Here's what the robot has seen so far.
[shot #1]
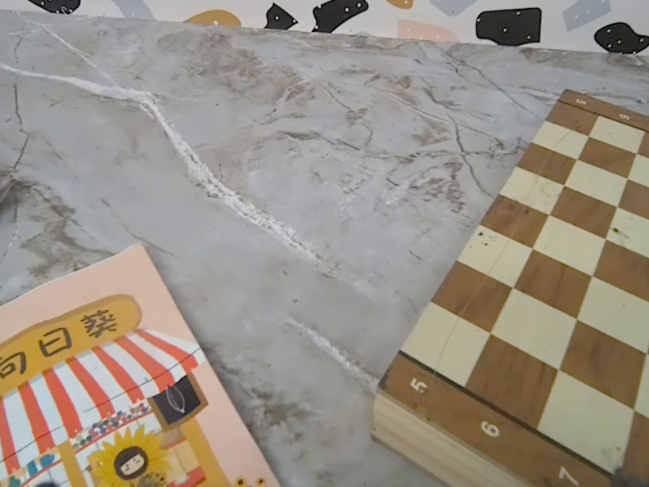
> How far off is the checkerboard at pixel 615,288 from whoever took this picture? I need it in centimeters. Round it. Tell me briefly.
That's 22 centimeters.
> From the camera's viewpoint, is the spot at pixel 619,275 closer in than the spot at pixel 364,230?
Yes
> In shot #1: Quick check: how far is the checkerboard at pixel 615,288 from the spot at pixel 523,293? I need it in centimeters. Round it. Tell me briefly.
They're about 4 centimeters apart.
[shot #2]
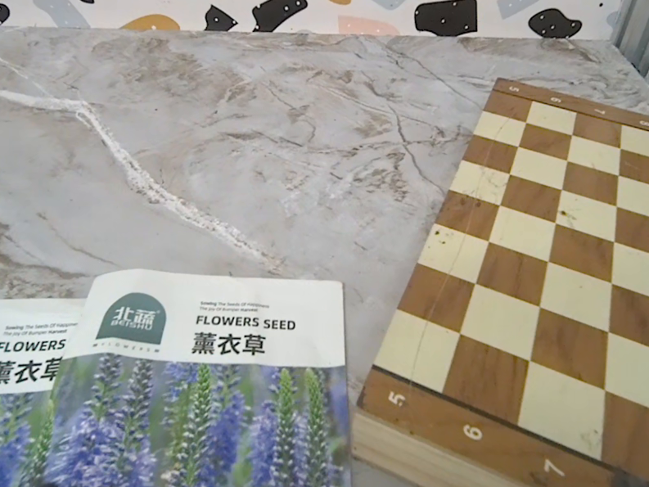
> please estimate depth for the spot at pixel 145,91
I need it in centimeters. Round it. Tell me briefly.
Approximately 37 centimeters.
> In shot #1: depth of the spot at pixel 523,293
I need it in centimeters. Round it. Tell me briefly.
Looks like 22 centimeters.
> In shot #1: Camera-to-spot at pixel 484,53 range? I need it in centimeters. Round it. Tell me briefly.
Roughly 43 centimeters.
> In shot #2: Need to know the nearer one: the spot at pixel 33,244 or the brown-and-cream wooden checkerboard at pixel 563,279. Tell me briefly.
The brown-and-cream wooden checkerboard at pixel 563,279 sits closer.
